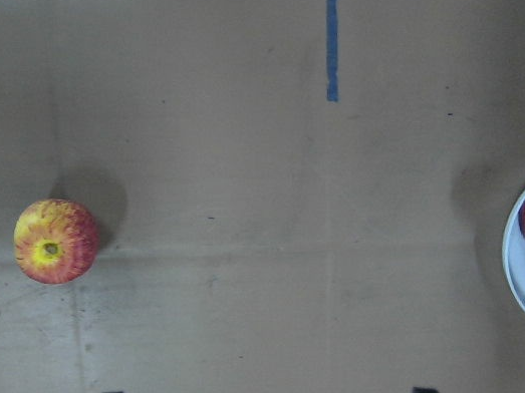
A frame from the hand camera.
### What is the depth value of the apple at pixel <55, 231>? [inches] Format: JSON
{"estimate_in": 14.5}

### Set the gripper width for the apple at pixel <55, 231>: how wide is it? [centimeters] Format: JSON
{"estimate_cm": 6.4}

